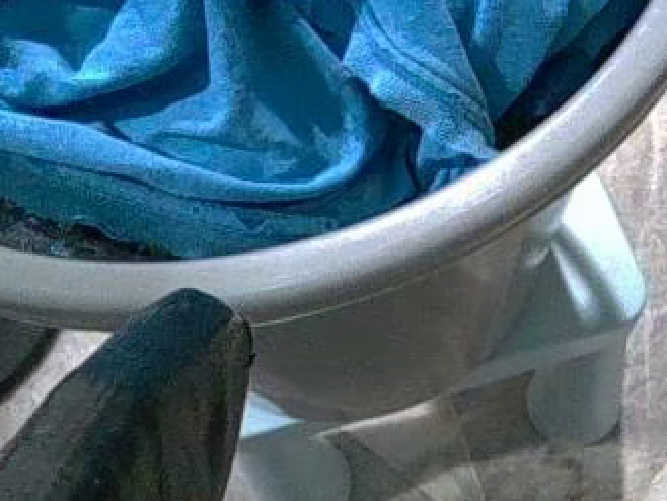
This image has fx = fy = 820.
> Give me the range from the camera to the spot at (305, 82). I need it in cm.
I'd say 22.3 centimetres.
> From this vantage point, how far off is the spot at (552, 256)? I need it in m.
It's about 0.530 metres away.
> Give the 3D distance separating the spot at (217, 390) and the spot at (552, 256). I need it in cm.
46.6 centimetres or so.
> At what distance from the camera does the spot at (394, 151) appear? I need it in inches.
Its depth is about 9.4 inches.
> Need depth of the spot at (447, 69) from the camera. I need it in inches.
I'd say 8.5 inches.
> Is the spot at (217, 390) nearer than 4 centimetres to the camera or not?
no
